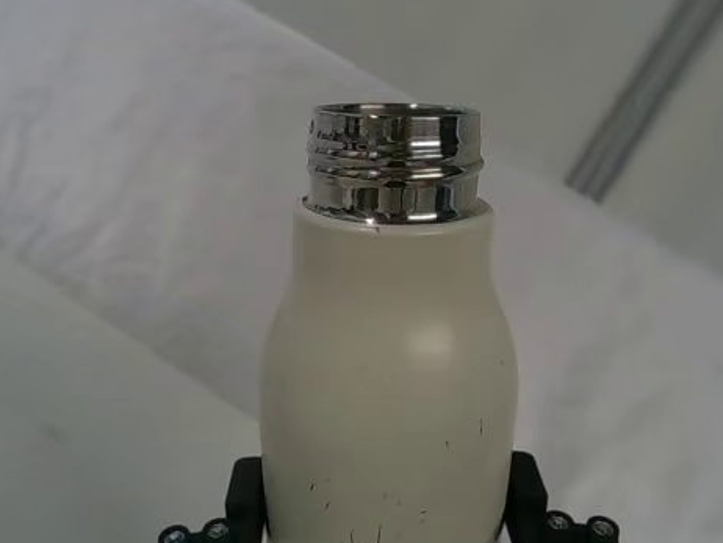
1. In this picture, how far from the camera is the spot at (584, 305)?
54.0 cm
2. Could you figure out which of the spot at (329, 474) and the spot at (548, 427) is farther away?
the spot at (548, 427)
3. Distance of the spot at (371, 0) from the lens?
80.6 cm
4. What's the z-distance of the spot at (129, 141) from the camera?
61.6 cm
